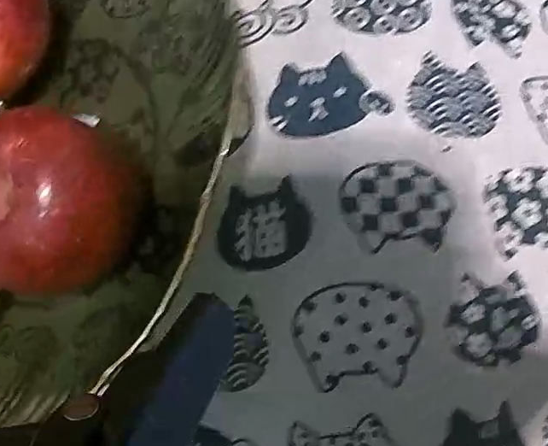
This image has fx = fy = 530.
**Question:** How far back from the surface at (315, 270) is the surface at (141, 310) along the optical axis? A rough figure will do.
**Answer:** 3 centimeters.

**Question:** How far back from the surface at (437, 282) is the surface at (48, 349) along the optical axis? A rough figure will do.
**Answer:** 4 centimeters.

**Question:** How far back from the surface at (206, 202) is the surface at (401, 122) along the optical axis? A rough figure will do.
**Answer:** 3 centimeters.

**Question:** Guess how far the surface at (347, 109) is from the lens. A rough figure will do.
**Answer:** 19 centimeters.

**Question:** How far is the surface at (437, 282) from the surface at (315, 270)? A rough figure will do.
**Answer:** 4 centimeters.

